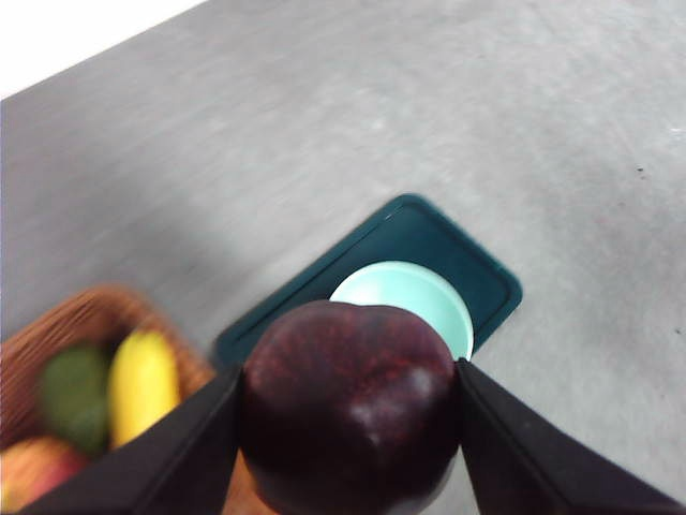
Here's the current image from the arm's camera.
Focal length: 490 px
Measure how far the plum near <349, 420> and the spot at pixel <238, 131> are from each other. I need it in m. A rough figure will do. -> 0.48 m.
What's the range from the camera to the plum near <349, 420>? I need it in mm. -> 104 mm.
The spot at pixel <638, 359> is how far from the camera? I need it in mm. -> 467 mm.
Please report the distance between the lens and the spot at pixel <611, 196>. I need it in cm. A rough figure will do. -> 55 cm.
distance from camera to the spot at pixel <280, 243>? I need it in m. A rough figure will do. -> 0.48 m.
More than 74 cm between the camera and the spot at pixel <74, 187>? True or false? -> False.
